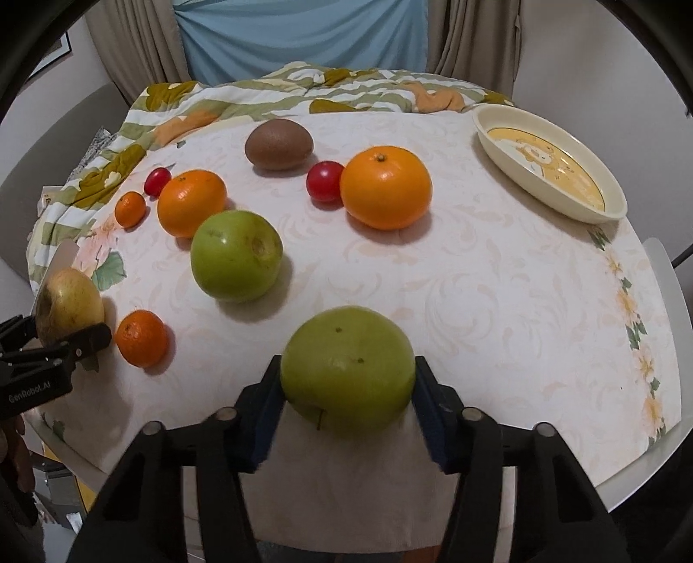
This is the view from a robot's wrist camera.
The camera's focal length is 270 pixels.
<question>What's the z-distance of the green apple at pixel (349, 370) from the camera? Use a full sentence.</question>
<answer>Looking through the camera, the green apple at pixel (349, 370) is about 0.083 metres away.</answer>
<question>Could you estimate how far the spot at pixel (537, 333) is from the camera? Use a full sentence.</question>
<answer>The distance from the camera to the spot at pixel (537, 333) is 0.133 metres.</answer>
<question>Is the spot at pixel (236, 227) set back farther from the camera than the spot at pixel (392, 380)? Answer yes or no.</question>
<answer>yes</answer>
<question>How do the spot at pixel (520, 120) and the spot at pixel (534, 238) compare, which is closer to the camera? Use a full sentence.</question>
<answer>Comparing the spot at pixel (520, 120) and the spot at pixel (534, 238), the smaller distance from the camera belongs to the spot at pixel (534, 238).</answer>
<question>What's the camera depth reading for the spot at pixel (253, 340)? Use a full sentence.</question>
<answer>In camera coordinates, the spot at pixel (253, 340) has a depth of 0.142 metres.</answer>
